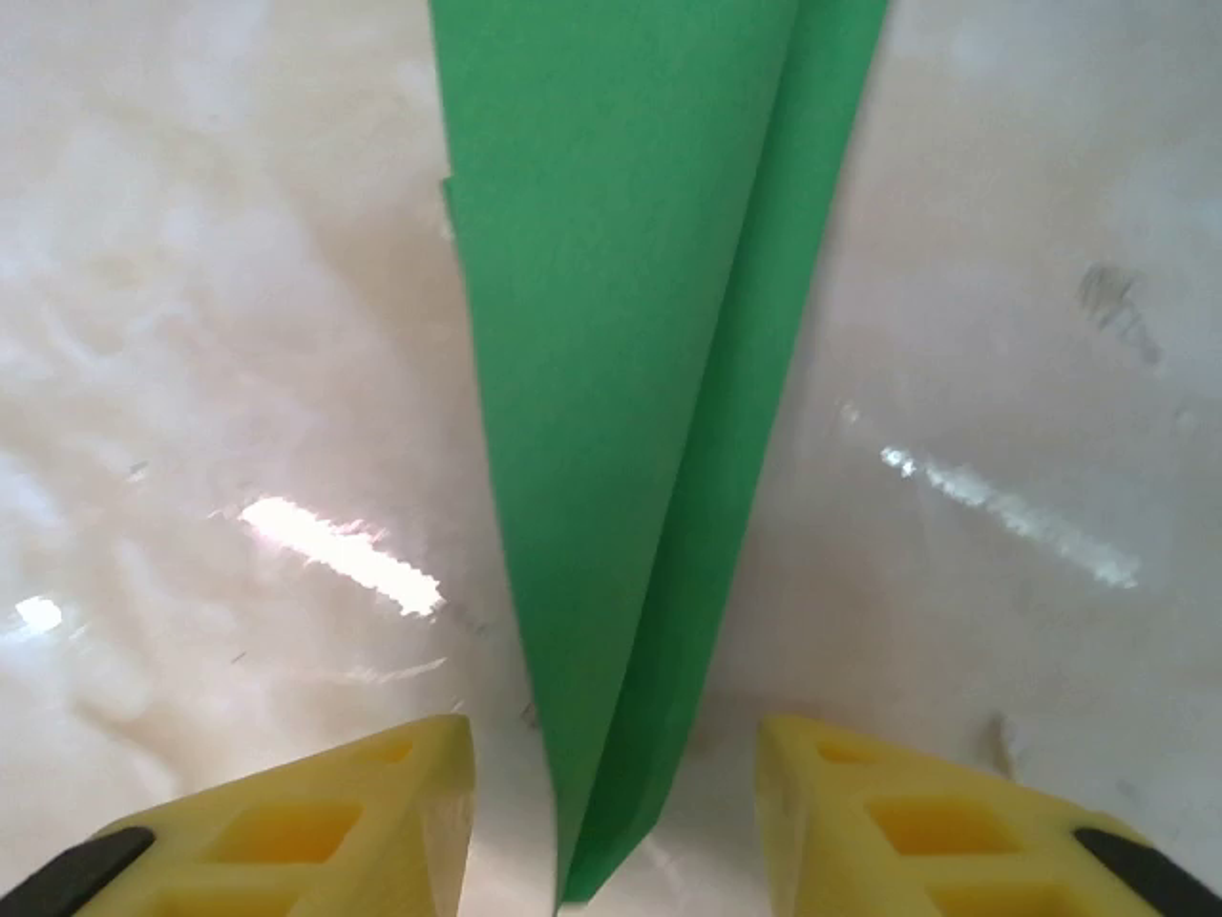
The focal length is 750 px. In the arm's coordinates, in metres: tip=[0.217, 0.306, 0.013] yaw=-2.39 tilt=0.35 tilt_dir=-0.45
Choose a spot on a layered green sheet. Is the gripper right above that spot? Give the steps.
Layered green sheet: at (646, 148)
Spot straight below the gripper: (619, 737)
Error right in the picture ≈ 0.003 m
Error up in the picture ≈ 0.072 m
Picture right, in the arm's axes = (cos(yaw), sin(yaw)) = (cos(-2.39), sin(-2.39)) = (-0.731, -0.683)
Picture up, in the arm's axes = (-sin(yaw), cos(yaw)) = (0.683, -0.731)
Move = error right · picture right + error up · picture up = 0.003 · (-0.731, -0.683) + 0.072 · (0.683, -0.731) = (0.047, -0.055) m
Target = tip + move = (0.217, 0.306) + (0.047, -0.055) = (0.264, 0.251) m
Distance to move = √(0.047² + (-0.055)²) = 0.072 m
Lined up (within 0.02 m)? 0.072 ≥ 0.02, so no
